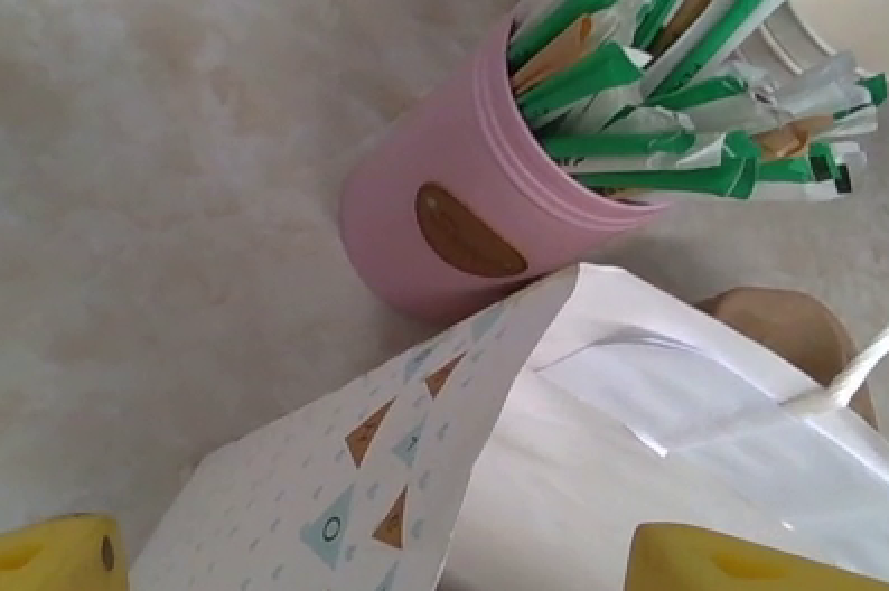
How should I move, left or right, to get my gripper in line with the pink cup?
right
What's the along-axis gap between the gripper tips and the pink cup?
10.7 in
